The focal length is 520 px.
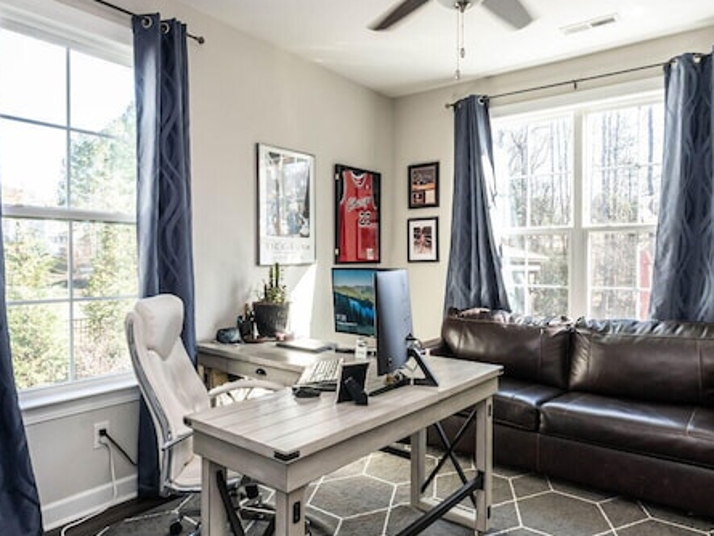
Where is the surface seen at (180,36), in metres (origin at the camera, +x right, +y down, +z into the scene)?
(-0.96, -1.26, 2.77)

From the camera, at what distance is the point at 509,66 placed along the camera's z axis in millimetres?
3944

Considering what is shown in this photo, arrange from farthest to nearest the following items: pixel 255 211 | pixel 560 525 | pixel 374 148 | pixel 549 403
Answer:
pixel 374 148, pixel 255 211, pixel 549 403, pixel 560 525

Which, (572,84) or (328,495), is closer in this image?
(328,495)

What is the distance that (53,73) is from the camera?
8.34 ft

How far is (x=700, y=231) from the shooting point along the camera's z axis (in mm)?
3187

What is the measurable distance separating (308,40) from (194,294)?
1.86m

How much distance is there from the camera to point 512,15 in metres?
2.35

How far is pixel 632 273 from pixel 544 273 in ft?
2.03

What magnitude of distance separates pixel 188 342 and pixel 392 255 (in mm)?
2351

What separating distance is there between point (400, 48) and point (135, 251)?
222 centimetres

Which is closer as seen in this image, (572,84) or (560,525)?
(560,525)

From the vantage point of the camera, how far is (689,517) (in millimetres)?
2559

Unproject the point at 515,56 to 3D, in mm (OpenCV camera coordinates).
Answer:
(1168, -1555, 3738)

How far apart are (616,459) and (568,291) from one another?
4.85ft

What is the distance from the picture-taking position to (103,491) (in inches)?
105

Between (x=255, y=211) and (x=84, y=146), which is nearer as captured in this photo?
(x=84, y=146)

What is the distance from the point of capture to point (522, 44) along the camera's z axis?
3.50 m

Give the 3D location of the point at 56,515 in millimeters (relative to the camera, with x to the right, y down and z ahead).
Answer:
(-1411, 1161, 2505)

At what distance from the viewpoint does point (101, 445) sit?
267cm

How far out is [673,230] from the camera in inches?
127

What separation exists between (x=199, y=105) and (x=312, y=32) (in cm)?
89

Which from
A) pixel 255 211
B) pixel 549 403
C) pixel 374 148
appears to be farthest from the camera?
pixel 374 148
